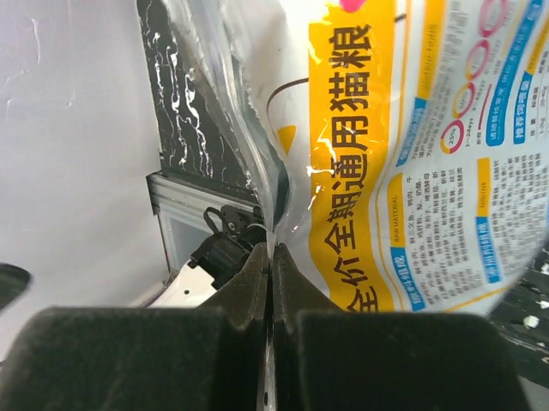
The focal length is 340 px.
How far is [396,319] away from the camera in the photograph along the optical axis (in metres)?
0.033

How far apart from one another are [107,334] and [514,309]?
1.573 ft

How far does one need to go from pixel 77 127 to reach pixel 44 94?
0.069 m

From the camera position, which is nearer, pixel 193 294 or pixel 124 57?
pixel 193 294

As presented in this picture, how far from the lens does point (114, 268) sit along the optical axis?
0.706m

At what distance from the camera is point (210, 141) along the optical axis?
56.9 cm

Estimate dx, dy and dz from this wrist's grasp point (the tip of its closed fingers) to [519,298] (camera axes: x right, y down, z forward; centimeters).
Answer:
(28.4, 8.4, 23.5)

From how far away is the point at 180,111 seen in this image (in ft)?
1.909

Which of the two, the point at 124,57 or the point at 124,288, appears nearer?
the point at 124,57

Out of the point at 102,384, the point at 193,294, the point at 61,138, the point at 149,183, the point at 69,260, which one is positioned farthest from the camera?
the point at 149,183

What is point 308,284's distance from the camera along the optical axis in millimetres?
98

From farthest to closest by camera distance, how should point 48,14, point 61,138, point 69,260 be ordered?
point 69,260 → point 61,138 → point 48,14

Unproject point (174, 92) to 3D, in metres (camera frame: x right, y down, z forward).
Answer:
(-0.171, -0.198, 0.572)

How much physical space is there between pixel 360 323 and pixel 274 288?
0.213ft

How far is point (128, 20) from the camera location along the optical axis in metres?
0.566

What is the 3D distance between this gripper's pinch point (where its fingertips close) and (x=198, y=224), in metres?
0.561

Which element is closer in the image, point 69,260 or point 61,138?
point 61,138

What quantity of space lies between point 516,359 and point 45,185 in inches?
28.64

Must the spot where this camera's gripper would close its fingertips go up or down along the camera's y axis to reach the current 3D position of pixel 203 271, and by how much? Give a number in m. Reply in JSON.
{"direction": "down", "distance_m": 0.065}

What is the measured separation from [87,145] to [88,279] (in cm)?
26.6

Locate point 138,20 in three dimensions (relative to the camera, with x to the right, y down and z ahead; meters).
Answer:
(-0.227, -0.313, 0.554)

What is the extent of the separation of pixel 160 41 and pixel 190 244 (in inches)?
15.91

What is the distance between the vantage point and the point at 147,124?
2.141 ft

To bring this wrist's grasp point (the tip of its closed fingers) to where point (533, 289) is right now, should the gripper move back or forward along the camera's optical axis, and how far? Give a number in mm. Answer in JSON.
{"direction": "forward", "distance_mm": 222}

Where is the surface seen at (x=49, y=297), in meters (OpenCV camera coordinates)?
(-0.412, 0.162, 0.607)

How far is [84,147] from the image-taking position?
58.6cm

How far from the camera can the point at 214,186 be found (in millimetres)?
613
